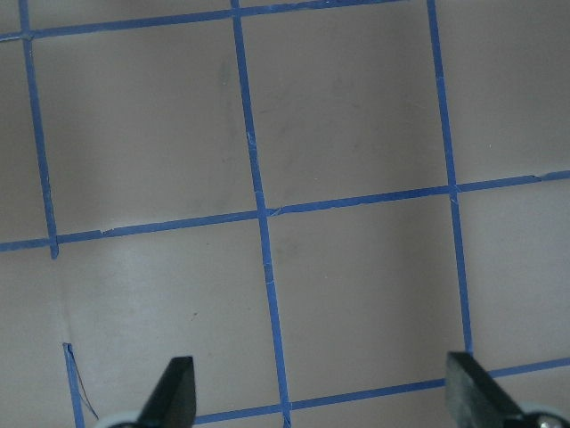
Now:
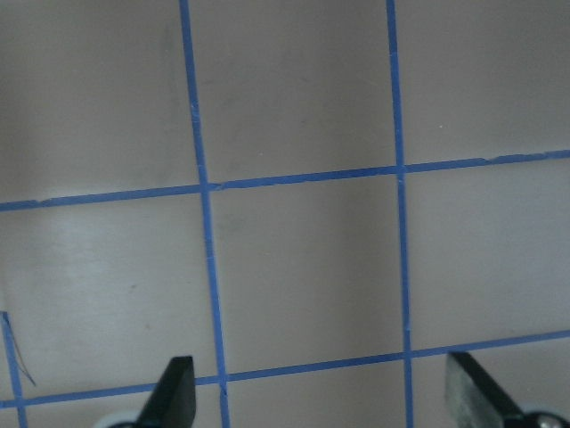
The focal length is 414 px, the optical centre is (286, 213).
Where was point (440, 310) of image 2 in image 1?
[502, 329]
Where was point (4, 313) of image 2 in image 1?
[68, 345]
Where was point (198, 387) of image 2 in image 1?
[261, 416]
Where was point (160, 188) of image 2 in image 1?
[220, 215]
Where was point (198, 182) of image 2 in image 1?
[255, 208]
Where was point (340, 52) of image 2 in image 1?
[389, 78]
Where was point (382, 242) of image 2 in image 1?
[439, 261]
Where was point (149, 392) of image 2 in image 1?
[210, 423]
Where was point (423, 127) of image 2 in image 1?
[473, 146]
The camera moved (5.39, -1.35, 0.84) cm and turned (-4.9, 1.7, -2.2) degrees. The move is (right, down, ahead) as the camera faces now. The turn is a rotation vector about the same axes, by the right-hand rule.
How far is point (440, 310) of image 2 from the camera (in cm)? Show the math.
In image 1: (502, 329)
Lens distortion: small
Without the rotation = (502, 329) rotated by (4.9, -1.7, 2.2) degrees = (479, 298)
Shift in x = 479 - 440 = 39 px
Pixels from centre = 479 - 286 = 193 px
Depth = (focal length · move right - pixels from centre · move ahead) / shift = (414 · 5.39 - 193 · 0.84) / 39 = (2231.46 - 162.12) / 39 = 2069.34 / 39 = 53.1 cm
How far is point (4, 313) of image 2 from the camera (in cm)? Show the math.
In image 1: (68, 345)
Lens distortion: small
Without the rotation = (68, 345) rotated by (4.9, -1.7, 2.2) degrees = (53, 300)
Shift in x = 53 - 4 = 49 px
Pixels from centre = 53 - 286 = -233 px
Depth = (focal length · move right - pixels from centre · move ahead) / shift = (414 · 5.39 - (-233) · 0.84) / 49 = (2231.46 - (-195.72)) / 49 = 2427.18 / 49 = 49.5 cm
